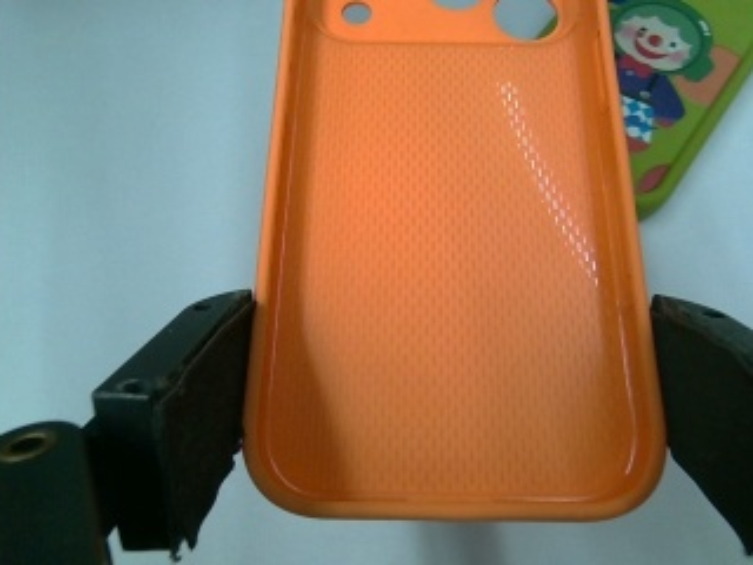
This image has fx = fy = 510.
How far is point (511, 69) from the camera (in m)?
0.11
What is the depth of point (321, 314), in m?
0.09
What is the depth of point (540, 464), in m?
0.08
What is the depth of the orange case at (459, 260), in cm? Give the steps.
True size: about 6.6 cm
Endpoints: (260, 260), (638, 260)
Size in the image = 638 - 260 = 378 px
Distance = focal length * true size / size in the image = 510 * 6.6 / 378 = 8.9 cm
